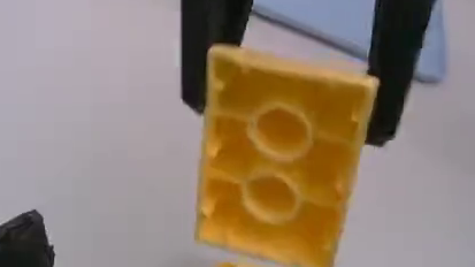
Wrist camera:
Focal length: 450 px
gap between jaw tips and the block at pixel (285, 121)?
~27 mm
